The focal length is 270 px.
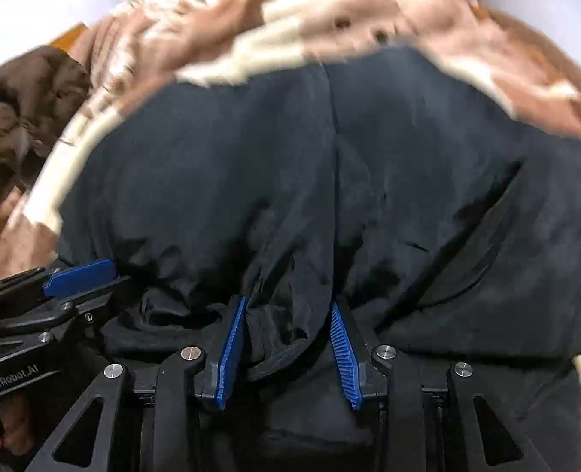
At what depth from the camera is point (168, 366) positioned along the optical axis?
67 millimetres

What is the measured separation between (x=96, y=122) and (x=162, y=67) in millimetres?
187

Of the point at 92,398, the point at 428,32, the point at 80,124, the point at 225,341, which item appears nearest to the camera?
the point at 92,398

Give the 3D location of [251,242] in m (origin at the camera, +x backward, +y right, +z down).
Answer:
(-0.132, -0.019, 0.003)

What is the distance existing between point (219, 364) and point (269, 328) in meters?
0.04

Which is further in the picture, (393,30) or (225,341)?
(393,30)

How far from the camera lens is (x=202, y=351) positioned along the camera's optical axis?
7.6cm

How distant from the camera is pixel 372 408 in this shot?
62 millimetres

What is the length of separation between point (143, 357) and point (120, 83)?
23.13 inches

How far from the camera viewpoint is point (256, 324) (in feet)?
0.38

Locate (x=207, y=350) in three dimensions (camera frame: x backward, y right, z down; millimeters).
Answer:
(-78, -27, 38)

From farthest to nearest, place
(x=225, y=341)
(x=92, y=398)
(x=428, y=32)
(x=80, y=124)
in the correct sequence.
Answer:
(x=80, y=124), (x=428, y=32), (x=225, y=341), (x=92, y=398)

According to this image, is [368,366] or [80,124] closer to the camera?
[368,366]

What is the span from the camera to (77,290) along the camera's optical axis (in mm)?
132

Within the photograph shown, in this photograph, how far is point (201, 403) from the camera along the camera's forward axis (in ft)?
0.20

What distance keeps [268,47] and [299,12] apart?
0.11m

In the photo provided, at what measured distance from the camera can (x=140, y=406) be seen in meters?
0.06

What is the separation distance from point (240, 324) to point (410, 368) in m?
0.07

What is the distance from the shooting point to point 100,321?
0.343 feet

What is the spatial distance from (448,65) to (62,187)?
64.6cm

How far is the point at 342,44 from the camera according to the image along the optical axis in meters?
0.37

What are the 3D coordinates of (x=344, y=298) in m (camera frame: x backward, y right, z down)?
(-0.112, 0.024, 0.027)

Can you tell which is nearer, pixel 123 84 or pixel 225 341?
pixel 225 341
